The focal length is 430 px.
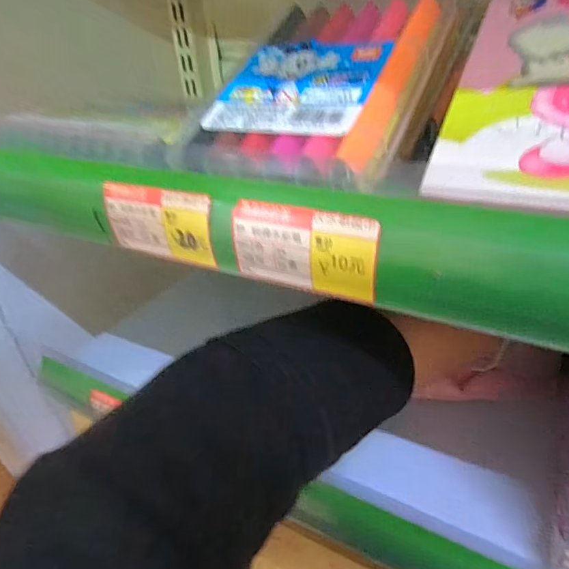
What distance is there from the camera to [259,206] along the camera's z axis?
0.189 m

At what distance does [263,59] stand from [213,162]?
0.261 ft

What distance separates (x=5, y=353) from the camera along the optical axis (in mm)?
436

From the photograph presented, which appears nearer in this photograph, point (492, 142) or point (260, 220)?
point (492, 142)

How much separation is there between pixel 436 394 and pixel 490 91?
0.233 meters

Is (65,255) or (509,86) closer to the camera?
(509,86)

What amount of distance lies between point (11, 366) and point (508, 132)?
48.2cm

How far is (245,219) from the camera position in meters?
0.193

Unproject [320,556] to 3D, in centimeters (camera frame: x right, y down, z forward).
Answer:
(3.7, 27.7, 42.7)

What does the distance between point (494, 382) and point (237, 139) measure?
0.878ft

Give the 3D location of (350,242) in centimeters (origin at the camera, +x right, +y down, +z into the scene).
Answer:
(2.7, -1.7, 17.2)

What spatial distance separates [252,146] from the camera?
19.9cm

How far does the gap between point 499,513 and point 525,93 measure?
0.252m

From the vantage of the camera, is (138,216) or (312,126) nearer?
(312,126)

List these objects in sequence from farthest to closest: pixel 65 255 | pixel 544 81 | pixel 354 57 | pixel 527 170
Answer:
pixel 65 255 > pixel 354 57 > pixel 544 81 > pixel 527 170

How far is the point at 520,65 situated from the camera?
18.0 centimetres

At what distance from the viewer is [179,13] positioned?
48.0cm

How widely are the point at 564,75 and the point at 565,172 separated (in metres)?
0.053

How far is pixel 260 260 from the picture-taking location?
197 mm

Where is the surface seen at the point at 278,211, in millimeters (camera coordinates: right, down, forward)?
(-2, -31, 184)

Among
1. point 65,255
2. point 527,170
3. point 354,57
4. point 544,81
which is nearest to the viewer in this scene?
point 527,170

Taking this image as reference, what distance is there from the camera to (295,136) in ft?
0.632

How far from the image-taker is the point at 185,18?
0.480 m
